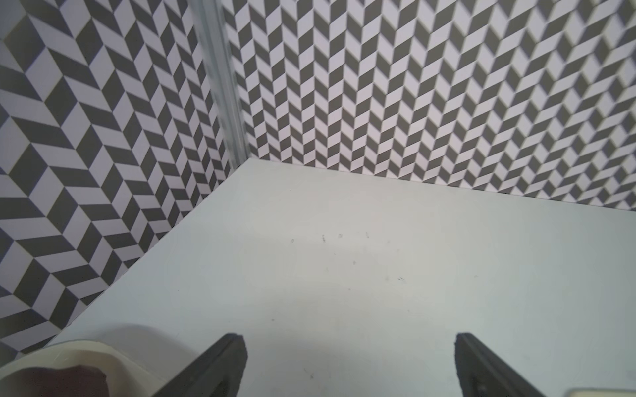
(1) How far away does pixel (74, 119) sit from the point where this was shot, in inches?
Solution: Roughly 9 inches from the viewpoint.
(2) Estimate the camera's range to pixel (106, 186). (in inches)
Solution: The camera is 11 inches from pixel (106, 186).
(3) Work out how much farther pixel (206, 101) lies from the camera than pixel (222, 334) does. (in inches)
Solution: Looks like 7 inches.
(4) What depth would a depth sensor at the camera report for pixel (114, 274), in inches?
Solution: Roughly 12 inches.
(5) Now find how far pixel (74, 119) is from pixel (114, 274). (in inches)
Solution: Straight line: 7 inches.
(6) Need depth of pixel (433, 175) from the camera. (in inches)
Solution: The camera is 18 inches from pixel (433, 175).
